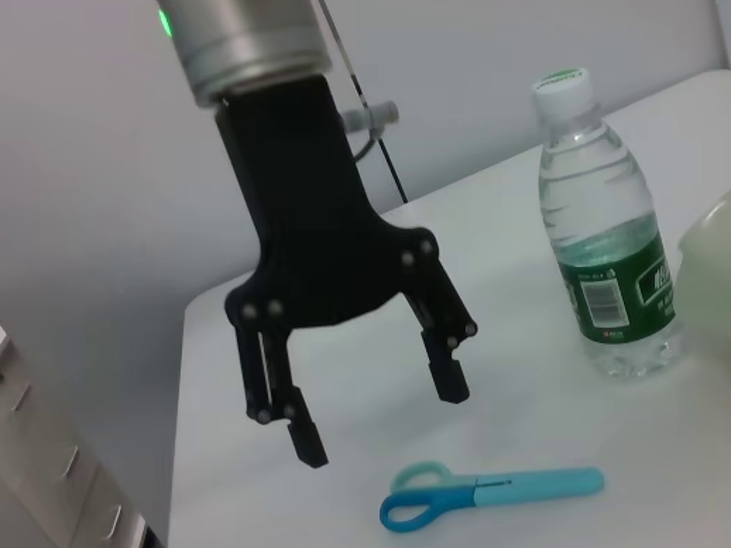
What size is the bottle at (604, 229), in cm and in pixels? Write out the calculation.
Real size ≈ 17.9 cm
Endpoints: (553, 75), (651, 371)
Size in pixels = sqrt((651 - 553)^2 + (371 - 75)^2) = 312 px
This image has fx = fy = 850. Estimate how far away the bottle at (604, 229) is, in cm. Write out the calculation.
Distance from the camera = focal length * real size / size in pixels = 850 * 17.9 / 312 = 48.8 cm
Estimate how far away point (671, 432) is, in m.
0.454
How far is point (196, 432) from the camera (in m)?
0.619
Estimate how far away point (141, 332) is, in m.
0.851
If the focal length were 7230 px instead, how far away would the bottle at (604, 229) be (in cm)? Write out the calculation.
Distance from the camera = focal length * real size / size in pixels = 7230 * 17.9 / 312 = 414.8 cm
